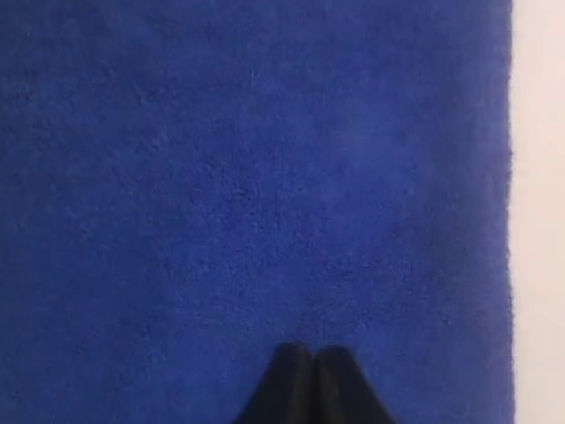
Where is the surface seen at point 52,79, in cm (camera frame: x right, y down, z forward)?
(-5.8, -3.3, 17.0)

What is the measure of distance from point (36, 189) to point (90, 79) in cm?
3.1

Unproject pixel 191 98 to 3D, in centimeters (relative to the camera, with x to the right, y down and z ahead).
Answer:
(-2.3, -2.9, 16.9)

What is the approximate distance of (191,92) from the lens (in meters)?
0.169

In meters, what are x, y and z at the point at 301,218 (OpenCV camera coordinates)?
(0.005, 0.002, 0.171)

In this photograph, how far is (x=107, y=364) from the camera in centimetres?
17.7

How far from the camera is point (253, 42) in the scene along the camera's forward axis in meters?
0.168

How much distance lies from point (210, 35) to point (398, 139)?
54 mm

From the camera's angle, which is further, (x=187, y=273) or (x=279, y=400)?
(x=187, y=273)

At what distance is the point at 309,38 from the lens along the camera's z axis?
0.167 metres

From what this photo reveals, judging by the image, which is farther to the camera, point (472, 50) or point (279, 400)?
point (472, 50)

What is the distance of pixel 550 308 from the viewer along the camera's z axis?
0.578ft

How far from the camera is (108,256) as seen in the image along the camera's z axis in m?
0.174

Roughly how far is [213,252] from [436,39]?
0.259 ft

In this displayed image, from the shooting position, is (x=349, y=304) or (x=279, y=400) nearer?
(x=279, y=400)

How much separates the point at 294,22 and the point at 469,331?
0.092 m

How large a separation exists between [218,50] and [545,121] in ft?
0.286

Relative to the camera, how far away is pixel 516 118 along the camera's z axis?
0.564ft

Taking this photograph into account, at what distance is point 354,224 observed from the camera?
171 millimetres

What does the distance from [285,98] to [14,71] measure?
2.69 inches

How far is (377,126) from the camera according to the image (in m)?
0.168
